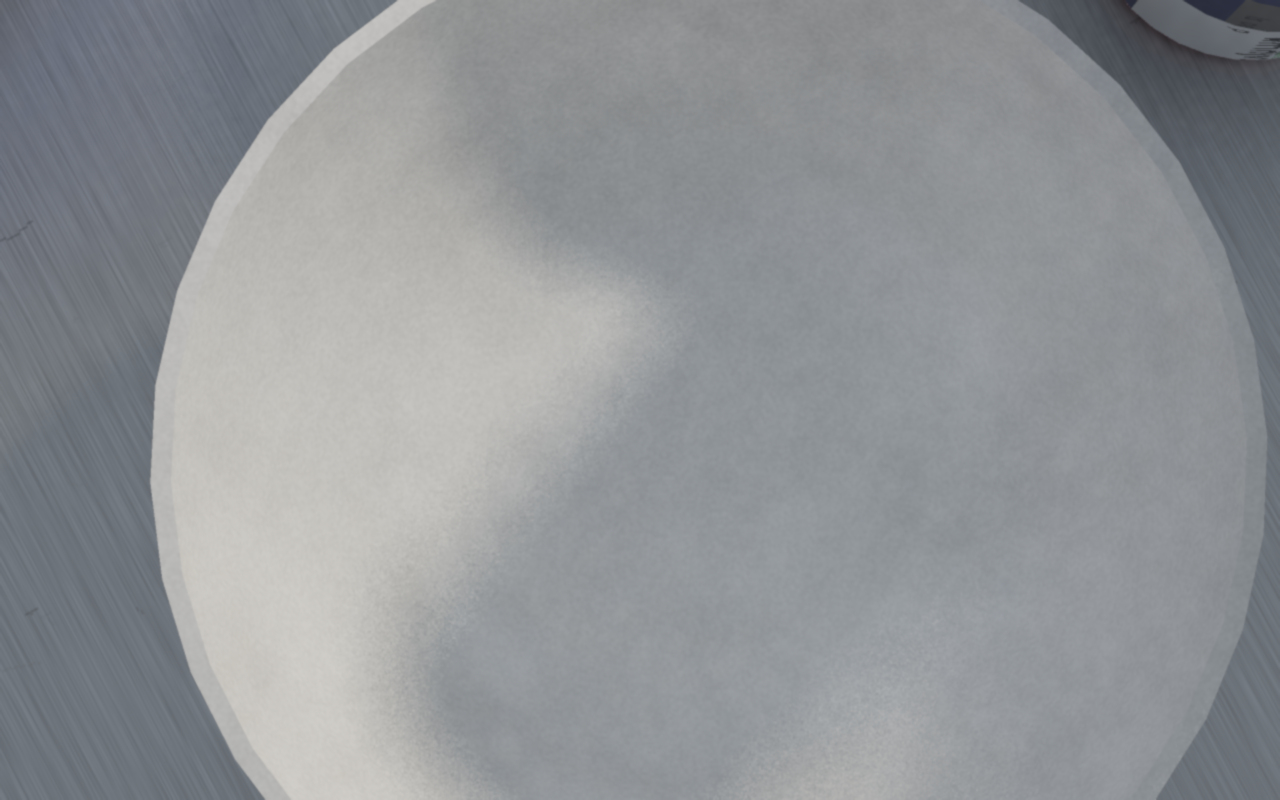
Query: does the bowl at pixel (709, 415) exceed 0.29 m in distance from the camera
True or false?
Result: true
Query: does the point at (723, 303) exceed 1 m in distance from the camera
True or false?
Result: false
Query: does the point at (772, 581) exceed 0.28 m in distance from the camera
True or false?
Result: true
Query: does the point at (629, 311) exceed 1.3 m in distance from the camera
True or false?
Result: false
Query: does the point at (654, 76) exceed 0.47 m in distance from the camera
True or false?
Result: true
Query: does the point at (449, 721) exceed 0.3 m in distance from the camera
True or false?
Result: true
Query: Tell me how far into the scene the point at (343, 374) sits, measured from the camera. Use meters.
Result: roughly 0.628 m
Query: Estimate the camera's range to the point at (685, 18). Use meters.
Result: roughly 0.619 m
